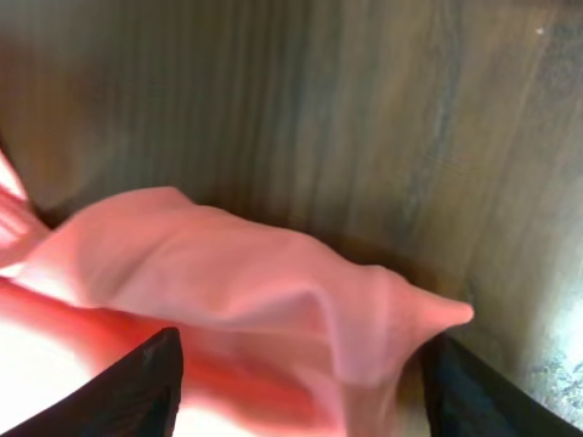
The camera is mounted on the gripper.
In the gripper's own frame, the pink cloth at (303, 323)'s up/down displacement from the approach line is 13mm up.
